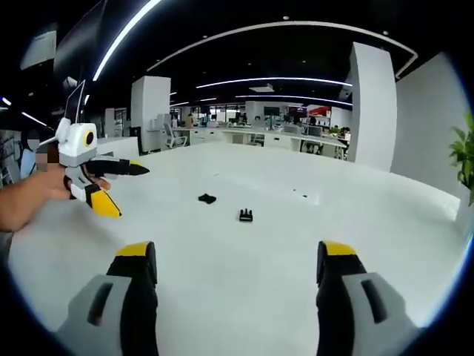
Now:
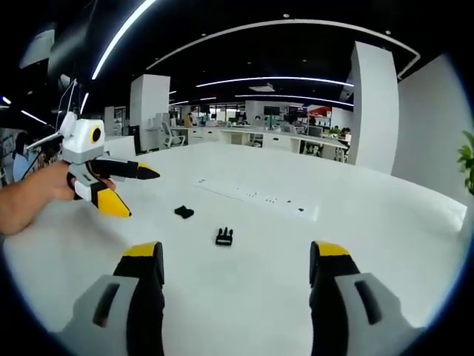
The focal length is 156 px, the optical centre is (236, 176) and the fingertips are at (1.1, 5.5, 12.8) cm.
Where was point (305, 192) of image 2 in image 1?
[307, 188]
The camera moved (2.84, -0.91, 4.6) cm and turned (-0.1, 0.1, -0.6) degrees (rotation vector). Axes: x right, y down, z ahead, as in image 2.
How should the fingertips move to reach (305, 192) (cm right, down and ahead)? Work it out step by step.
Match in image 1: (307, 188)
Lens distortion: small
Corrected for the turn = (307, 188) rotated by (0.1, -0.1, 0.6) degrees = (307, 188)
Disparity in y = 188 - 192 = -4 px, too small to triangulate
Depth by eye ~ 33.1 cm
Right of the camera ~ 15.9 cm
Down from the camera ~ 3.6 cm
Offset = (right, down, depth) - fingertips = (15.9, 3.6, 33.1) - (1.1, 5.5, 12.8) = (14.8, -1.9, 20.3) cm
Between the fingers? no
